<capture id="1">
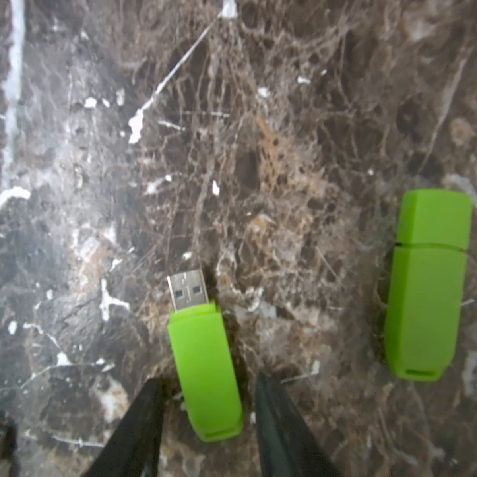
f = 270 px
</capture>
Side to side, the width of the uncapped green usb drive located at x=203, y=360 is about 2 centimeters.
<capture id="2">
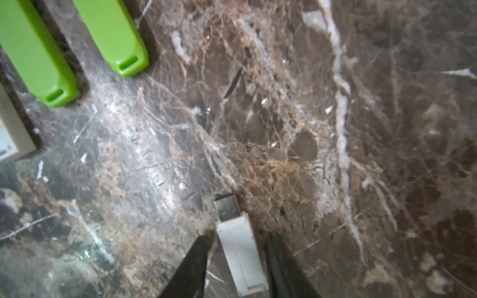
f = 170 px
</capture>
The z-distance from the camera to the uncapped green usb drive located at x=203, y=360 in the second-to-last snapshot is 9 centimeters.
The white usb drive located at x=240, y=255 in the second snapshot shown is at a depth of 9 centimeters.
